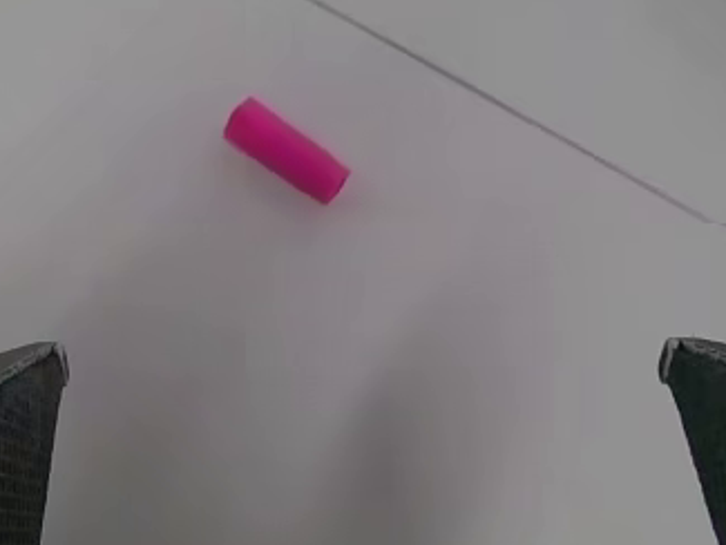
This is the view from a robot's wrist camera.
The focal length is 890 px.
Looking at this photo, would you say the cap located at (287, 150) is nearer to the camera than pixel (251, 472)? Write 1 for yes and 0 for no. 0
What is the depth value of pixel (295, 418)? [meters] The z-distance from the camera to pixel (295, 418) is 0.190 m.
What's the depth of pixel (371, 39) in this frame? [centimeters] Pixel (371, 39) sits 28.8 cm from the camera.
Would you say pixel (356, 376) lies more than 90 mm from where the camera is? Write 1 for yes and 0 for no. 1
